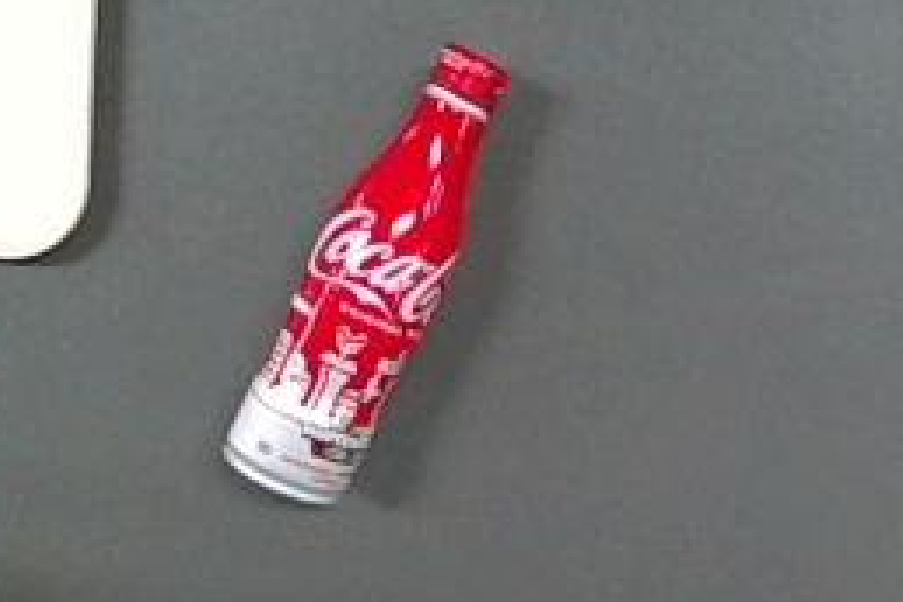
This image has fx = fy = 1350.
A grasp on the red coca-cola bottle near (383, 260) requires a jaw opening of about 0.049m.
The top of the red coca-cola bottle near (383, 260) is 0.049m above the table.
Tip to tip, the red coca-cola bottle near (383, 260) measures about 0.186m.
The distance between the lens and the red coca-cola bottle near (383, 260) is 0.515m.
